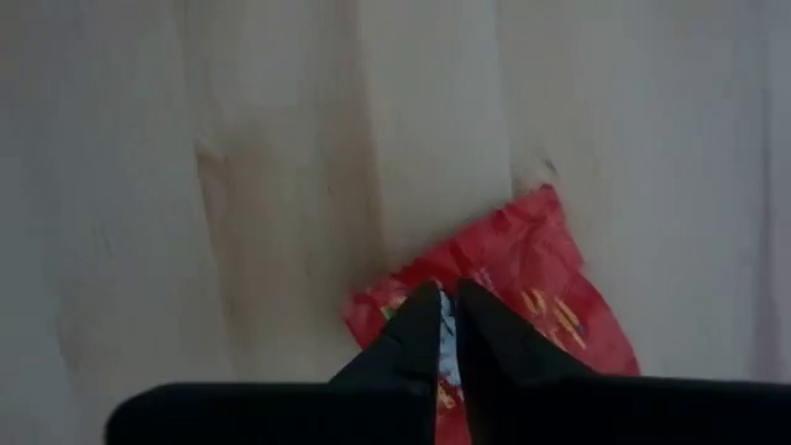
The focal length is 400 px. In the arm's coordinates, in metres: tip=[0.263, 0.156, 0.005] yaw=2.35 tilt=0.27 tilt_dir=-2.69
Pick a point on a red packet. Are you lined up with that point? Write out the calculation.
Red packet: at (514, 251)
Where the gripper would land: (428, 278)
Gap right in the picture ≈ 0.022 m
Gap up in the picture ≈ 0.011 m
Picture right, in the arm's axes = (cos(yaw), sin(yaw)) = (cos(2.35), sin(2.35)) = (-0.703, 0.711)
Picture up, in the arm's axes = (-sin(yaw), cos(yaw)) = (-0.711, -0.703)
Move = gap right × picture right + gap up × picture up = 0.022 × (-0.703, 0.711) + 0.011 × (-0.711, -0.703) = (-0.023, 0.008) m
Target = tip + move = (0.263, 0.156) + (-0.023, 0.008) = (0.240, 0.164) m
Distance to move = √((-0.023)² + 0.008²) = 0.024 m
Lined up (within 0.02 m)? 0.024 ≥ 0.02, so no
